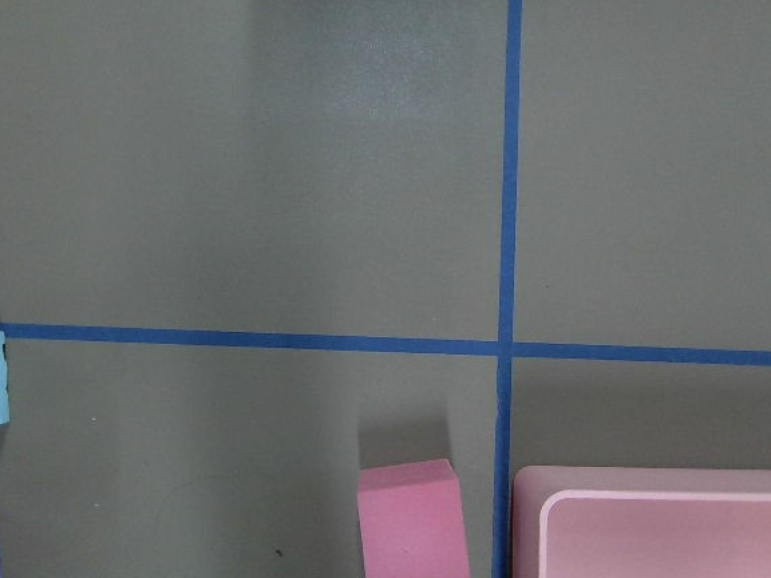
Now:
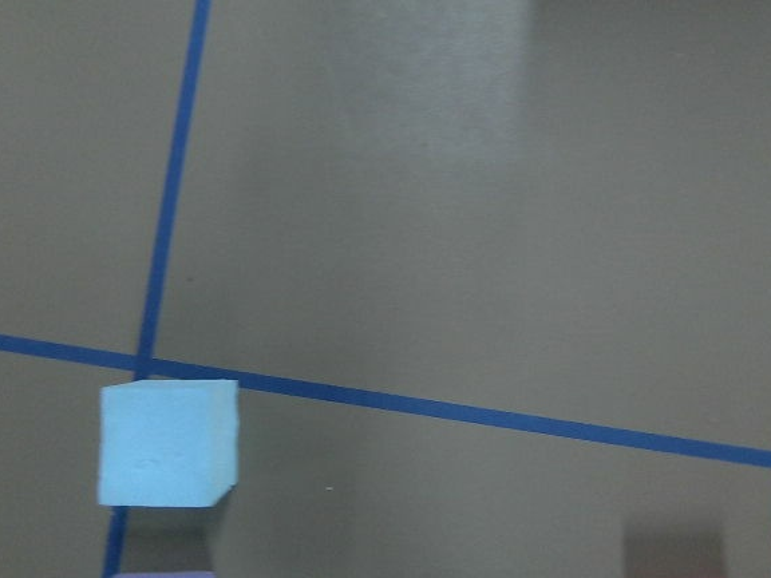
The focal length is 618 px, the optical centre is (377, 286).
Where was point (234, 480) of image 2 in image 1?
[3, 419]
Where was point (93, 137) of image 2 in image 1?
out of view
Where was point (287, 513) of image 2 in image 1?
[60, 446]
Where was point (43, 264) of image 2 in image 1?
out of view
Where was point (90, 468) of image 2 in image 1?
out of view
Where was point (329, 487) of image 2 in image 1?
[99, 419]
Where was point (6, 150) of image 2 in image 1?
out of view
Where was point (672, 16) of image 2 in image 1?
out of view
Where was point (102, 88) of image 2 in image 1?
out of view
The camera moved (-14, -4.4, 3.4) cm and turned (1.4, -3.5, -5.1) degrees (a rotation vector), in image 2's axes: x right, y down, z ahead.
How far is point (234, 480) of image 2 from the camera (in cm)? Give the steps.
Match in image 1: (3, 419)
Lens distortion: small
Corrected for the turn = (3, 419) rotated by (-1.4, 3.5, 5.1) degrees = (41, 399)
Disparity in x = 41 - 234 = -193 px
Pixels from centre = 41 - 377 = -336 px
Depth = (focal length * move right - pixels from centre * move ahead) / disparity = (618 * (-14) - (-336) * 3.4) / (-193) = (-8652 - (-1142.4)) / (-193) = -7509.6 / (-193) = 38.9 cm
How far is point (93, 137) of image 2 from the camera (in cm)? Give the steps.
Match in image 1: out of view, so can't triangulate
Estimated depth: about 41.5 cm
